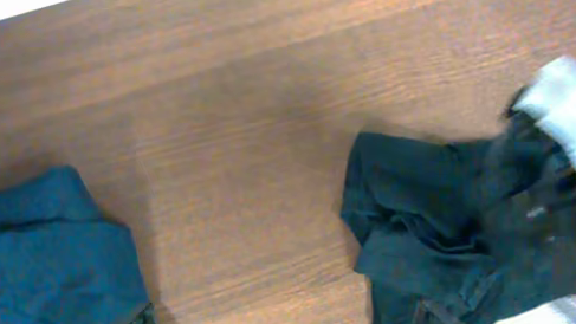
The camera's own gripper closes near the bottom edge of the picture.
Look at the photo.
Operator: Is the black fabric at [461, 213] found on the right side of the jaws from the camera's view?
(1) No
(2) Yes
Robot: (2)
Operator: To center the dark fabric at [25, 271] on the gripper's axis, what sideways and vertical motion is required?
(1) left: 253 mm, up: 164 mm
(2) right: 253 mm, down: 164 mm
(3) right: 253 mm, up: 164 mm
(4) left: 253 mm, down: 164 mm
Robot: (4)
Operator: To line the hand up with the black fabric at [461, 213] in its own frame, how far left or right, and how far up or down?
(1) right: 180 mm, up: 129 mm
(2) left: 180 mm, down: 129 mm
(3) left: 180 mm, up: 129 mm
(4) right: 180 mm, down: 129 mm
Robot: (4)
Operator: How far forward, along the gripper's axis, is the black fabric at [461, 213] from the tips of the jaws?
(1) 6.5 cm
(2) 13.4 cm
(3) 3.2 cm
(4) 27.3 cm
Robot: (4)
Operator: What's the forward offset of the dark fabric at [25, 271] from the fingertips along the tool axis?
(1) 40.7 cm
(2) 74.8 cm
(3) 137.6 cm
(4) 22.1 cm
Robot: (4)
